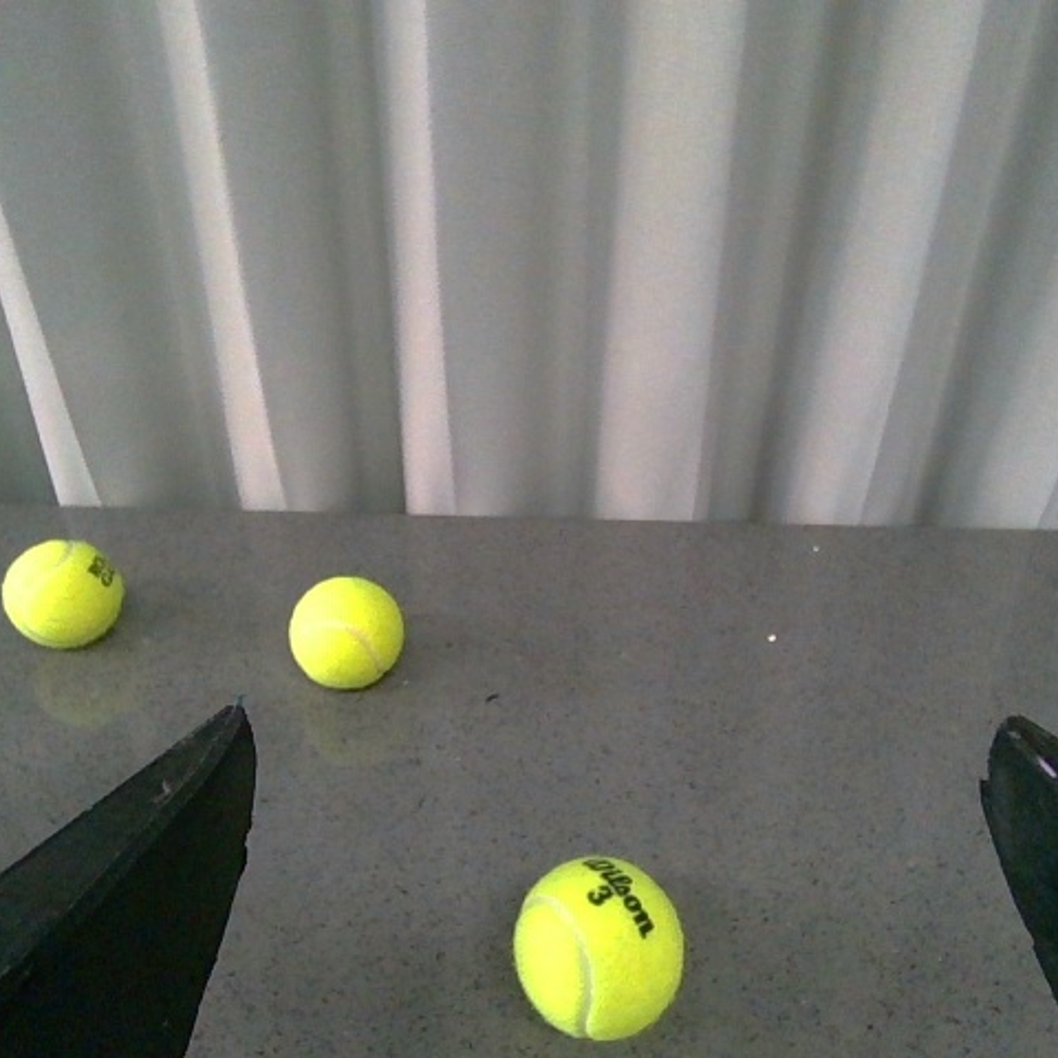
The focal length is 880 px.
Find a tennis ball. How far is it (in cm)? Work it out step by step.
Location: (598, 946)
Opposite edges: (514, 948), (684, 948)
Apparent span = 684 − 514 = 170 px
Physical span ≈ 6.6 cm
Depth = focal length × physical span / apparent span = 880 × 6.6 / 170 = 34.2 cm
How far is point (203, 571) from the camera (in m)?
0.64
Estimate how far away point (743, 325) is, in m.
0.67
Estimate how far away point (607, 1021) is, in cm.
32.1
